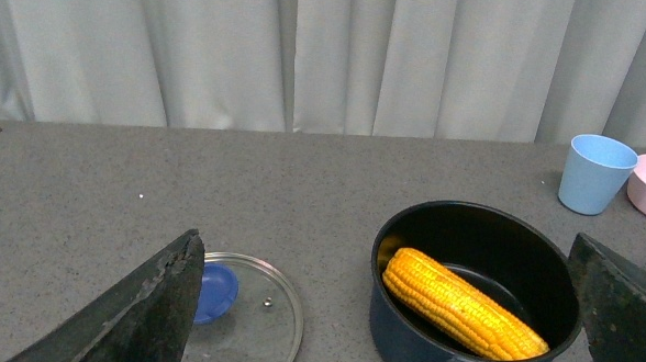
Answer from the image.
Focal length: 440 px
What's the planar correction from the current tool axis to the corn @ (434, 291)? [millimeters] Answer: right: 68 mm; down: 208 mm
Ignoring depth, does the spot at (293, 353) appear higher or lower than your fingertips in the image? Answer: lower
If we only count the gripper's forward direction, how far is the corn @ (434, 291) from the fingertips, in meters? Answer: around 0.186 m
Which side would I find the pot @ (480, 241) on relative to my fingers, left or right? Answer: right
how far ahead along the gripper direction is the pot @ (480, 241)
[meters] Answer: around 0.263 m
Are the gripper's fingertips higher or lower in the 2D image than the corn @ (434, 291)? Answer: higher
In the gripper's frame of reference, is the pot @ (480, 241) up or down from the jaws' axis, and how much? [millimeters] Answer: down: 219 mm
